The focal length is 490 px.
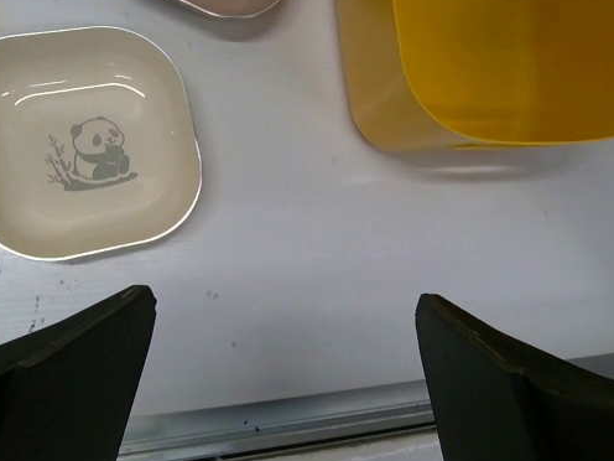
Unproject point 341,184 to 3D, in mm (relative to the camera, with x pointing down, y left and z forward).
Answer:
(-37, -27, 392)

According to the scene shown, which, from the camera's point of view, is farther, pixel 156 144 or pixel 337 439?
pixel 337 439

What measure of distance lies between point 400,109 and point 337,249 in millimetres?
123

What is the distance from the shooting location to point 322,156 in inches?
15.30

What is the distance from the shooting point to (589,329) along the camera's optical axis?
45.5cm

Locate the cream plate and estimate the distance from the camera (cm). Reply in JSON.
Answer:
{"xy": [73, 141], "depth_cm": 33.7}

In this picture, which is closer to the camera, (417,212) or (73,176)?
(73,176)

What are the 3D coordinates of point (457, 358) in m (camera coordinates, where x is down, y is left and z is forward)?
(0.029, -0.034, 0.109)

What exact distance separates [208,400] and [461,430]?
281 millimetres

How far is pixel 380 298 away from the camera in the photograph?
0.396 meters

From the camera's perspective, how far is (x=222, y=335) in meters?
0.359

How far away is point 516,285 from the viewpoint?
0.434m

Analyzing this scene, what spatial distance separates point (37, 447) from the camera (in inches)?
3.37

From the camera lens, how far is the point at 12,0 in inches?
13.06

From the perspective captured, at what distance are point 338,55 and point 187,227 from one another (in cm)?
18.4

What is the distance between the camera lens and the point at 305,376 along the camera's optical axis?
37.5 centimetres

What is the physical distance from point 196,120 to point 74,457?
29.5 cm

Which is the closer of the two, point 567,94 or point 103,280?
point 103,280
